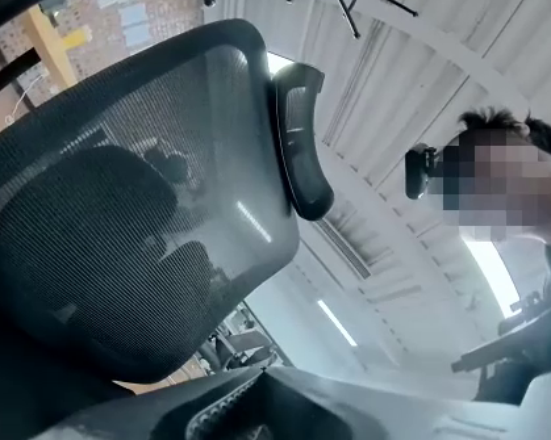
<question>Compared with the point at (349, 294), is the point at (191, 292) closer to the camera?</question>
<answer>yep</answer>
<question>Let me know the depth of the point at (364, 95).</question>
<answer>1.76 meters</answer>
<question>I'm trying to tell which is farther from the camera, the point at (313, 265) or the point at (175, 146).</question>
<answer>the point at (313, 265)</answer>
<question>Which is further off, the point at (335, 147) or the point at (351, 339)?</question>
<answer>the point at (351, 339)</answer>
